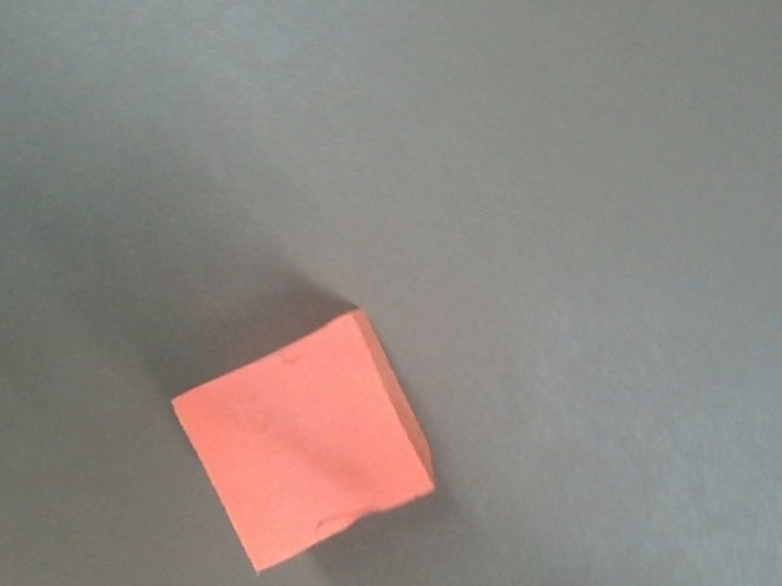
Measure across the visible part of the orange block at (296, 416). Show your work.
Physical span ≈ 5.5 cm
Edges: (266, 355), (350, 524)
Span in pixels = √((350 - 266)² + (524 - 355)²) = 189 px
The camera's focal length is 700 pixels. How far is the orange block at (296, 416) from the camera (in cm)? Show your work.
Distance from the camera = focal length × physical span / span in pixels = 700 × 5.5 / 189 = 20.4 cm
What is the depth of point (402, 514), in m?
0.267
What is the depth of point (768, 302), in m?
0.251
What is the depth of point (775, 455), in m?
0.257
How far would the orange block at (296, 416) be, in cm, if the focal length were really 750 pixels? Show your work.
Distance from the camera = focal length × physical span / span in pixels = 750 × 5.5 / 189 = 21.8 cm
